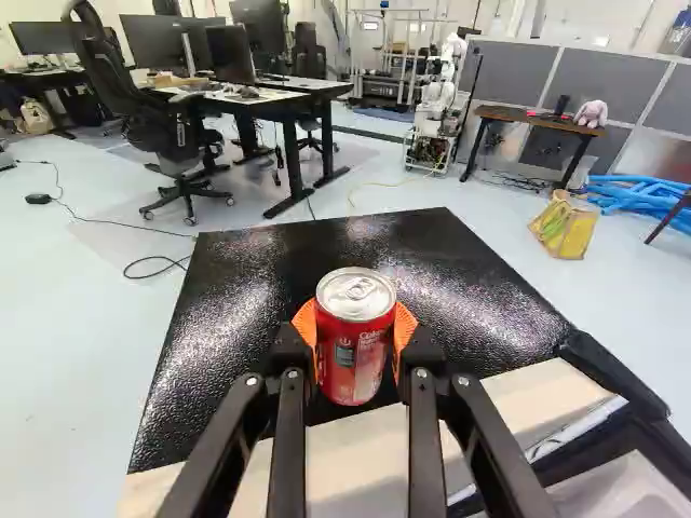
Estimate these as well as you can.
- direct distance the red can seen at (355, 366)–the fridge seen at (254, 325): 8 inches
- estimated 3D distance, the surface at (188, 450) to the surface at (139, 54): 114 inches
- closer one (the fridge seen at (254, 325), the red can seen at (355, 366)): the red can
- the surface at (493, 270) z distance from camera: 15 inches
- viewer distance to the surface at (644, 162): 95 inches
